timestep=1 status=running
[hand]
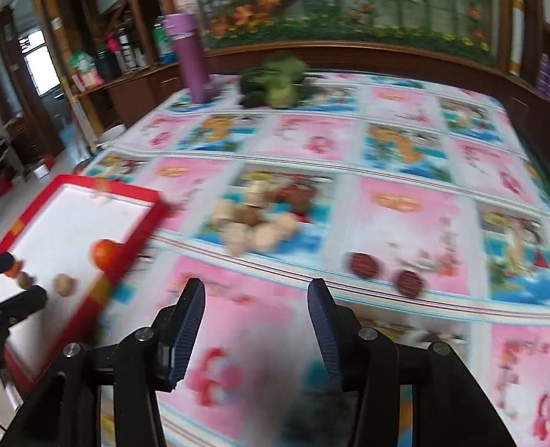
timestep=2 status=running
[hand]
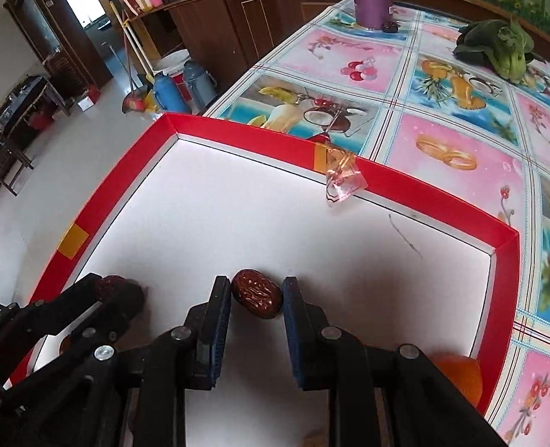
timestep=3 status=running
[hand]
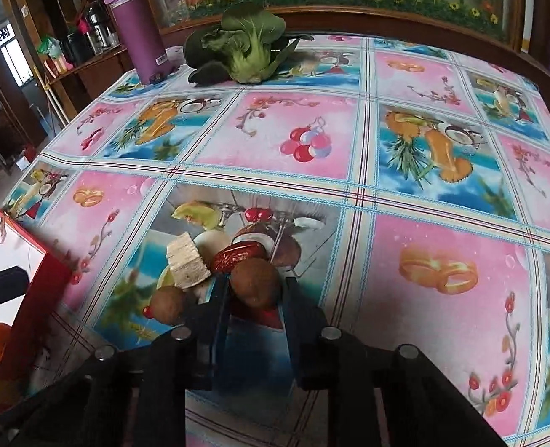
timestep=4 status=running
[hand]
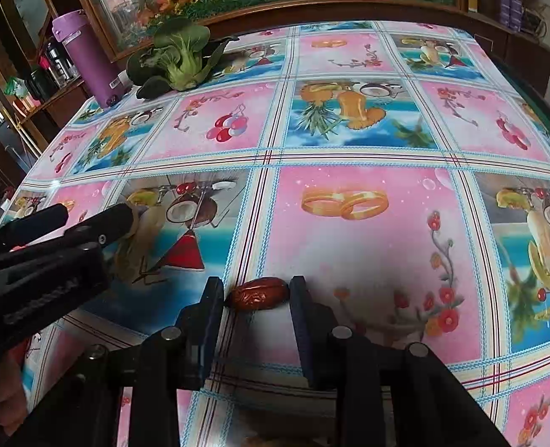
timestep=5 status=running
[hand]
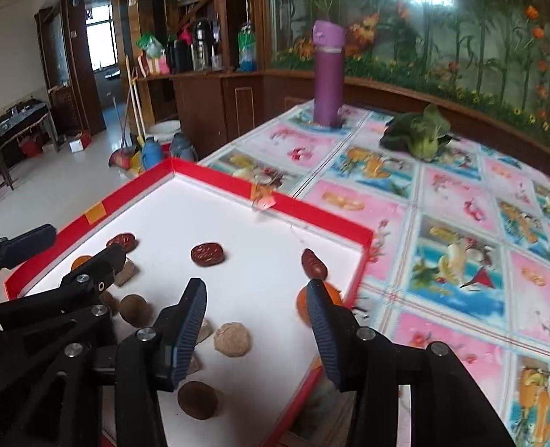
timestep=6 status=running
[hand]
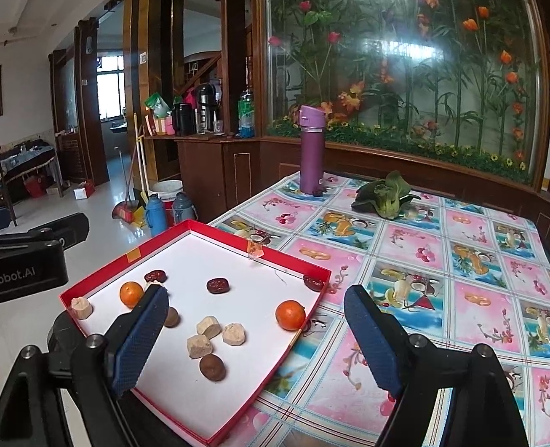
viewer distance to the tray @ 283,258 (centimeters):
37.3
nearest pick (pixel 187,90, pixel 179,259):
pixel 179,259
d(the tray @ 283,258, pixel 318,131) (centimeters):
36.6
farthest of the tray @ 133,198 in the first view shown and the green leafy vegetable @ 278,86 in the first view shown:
green leafy vegetable
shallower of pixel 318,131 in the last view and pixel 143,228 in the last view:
pixel 318,131 in the last view
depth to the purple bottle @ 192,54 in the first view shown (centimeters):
44.7
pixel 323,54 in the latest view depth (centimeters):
126.2
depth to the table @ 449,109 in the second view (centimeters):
18.6
